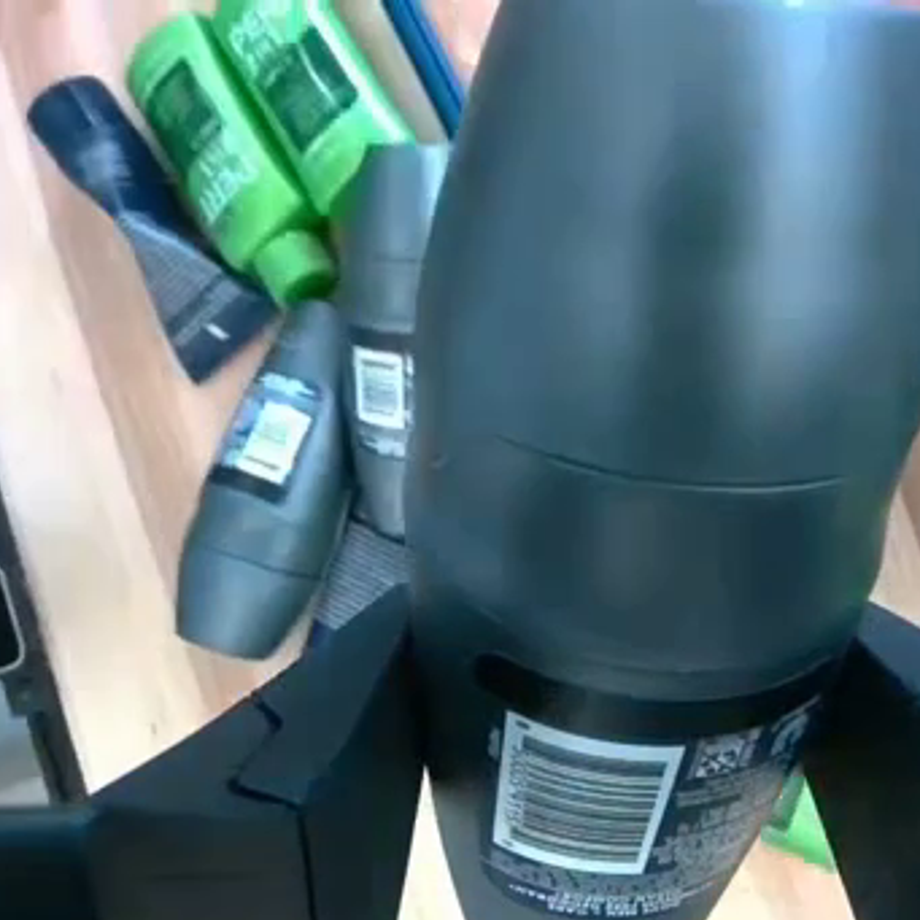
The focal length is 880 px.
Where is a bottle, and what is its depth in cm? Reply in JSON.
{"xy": [681, 435], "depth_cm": 6.4}
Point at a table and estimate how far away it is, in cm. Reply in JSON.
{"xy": [36, 406], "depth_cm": 34.2}
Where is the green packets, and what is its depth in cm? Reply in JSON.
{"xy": [263, 122], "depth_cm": 27.4}
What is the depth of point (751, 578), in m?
0.068
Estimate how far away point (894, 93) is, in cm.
6.1
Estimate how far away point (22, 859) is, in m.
0.034
